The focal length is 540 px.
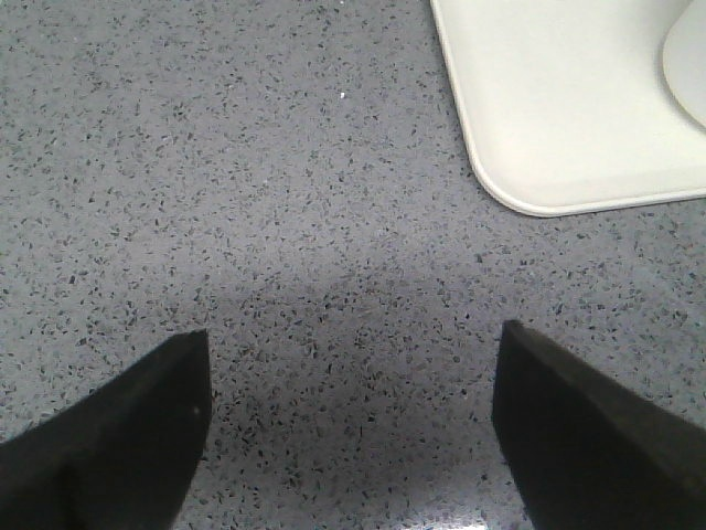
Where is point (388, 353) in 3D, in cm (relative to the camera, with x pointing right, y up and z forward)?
(1.5, -4.9, 23.2)

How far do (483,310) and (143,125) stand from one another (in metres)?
0.184

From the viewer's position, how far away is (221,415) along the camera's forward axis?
21.9 cm

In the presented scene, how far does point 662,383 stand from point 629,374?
14 mm

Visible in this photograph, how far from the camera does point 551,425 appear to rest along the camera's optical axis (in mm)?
92

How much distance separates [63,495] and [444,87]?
25.7cm

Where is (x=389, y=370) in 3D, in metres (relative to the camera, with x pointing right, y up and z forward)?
(0.015, -0.055, 0.230)

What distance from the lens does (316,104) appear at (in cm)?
27.4

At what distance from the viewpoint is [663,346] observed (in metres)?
0.240

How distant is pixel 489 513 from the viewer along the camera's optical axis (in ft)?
0.697

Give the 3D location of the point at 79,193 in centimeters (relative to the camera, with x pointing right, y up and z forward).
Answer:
(-12.6, 2.1, 25.0)

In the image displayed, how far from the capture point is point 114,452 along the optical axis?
7.4cm

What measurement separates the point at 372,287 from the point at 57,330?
134 mm

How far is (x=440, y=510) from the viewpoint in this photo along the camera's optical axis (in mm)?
212

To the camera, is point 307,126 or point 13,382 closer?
point 13,382

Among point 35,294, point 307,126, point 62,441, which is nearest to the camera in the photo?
point 62,441

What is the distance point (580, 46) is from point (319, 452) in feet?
0.805

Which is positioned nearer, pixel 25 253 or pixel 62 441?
pixel 62 441

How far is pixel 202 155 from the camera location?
10.26 inches

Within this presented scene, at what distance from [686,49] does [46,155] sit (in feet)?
1.041

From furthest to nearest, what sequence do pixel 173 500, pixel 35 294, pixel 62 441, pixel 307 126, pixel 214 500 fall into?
pixel 307 126, pixel 35 294, pixel 214 500, pixel 173 500, pixel 62 441

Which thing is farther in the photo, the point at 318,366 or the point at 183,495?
the point at 318,366

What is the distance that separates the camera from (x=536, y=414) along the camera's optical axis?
96 mm
